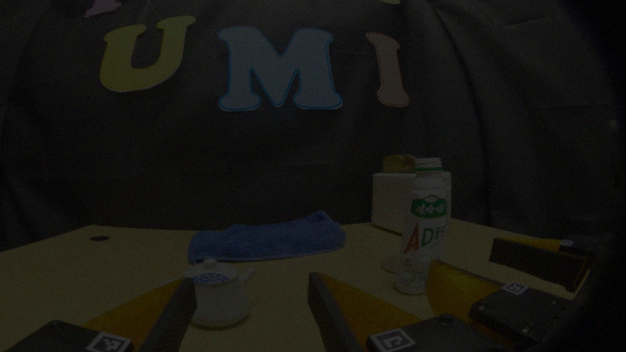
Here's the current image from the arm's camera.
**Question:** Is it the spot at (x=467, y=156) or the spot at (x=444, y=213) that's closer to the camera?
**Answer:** The spot at (x=444, y=213).

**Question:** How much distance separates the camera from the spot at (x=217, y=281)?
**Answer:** 24.1 cm.

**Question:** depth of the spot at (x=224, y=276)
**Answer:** 25.3 cm.

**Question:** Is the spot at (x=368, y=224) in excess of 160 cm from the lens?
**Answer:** No.

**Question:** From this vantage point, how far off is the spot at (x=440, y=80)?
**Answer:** 85.0 cm.

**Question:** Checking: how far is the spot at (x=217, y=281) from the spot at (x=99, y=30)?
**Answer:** 106.8 cm.

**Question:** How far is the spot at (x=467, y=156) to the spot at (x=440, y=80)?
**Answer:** 34.0 cm.

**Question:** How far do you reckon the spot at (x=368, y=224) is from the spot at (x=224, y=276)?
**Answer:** 61.9 cm.

